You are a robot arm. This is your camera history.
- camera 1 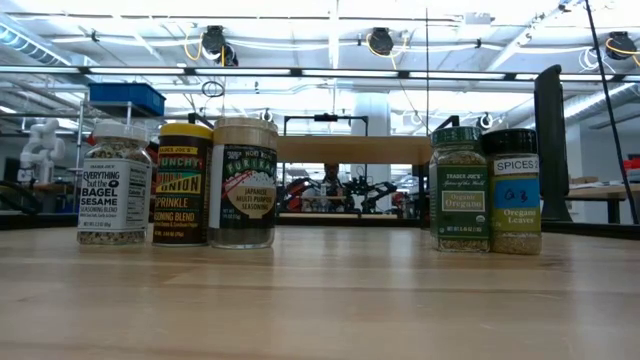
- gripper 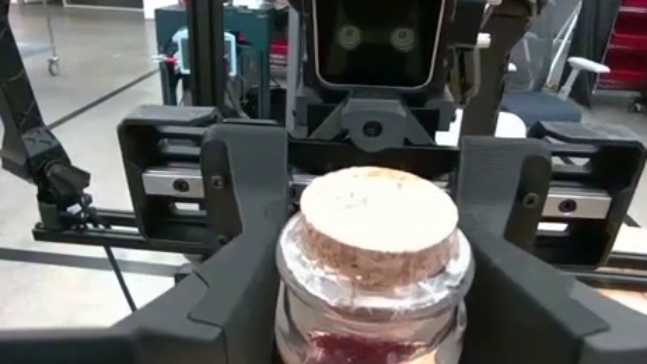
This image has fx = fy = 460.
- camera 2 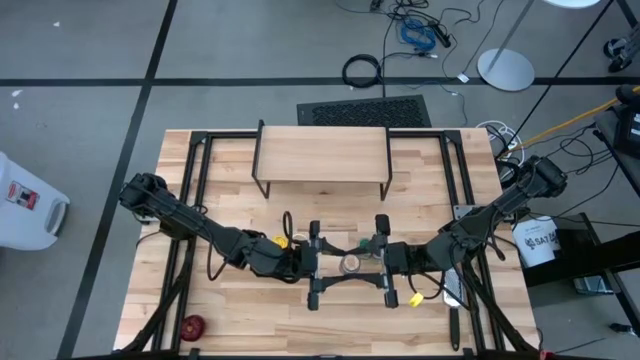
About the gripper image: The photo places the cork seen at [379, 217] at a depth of 9 cm.
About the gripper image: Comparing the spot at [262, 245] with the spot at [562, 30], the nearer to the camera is the spot at [262, 245].
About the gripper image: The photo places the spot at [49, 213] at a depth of 67 cm.
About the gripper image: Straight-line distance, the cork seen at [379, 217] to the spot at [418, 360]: 3 cm.
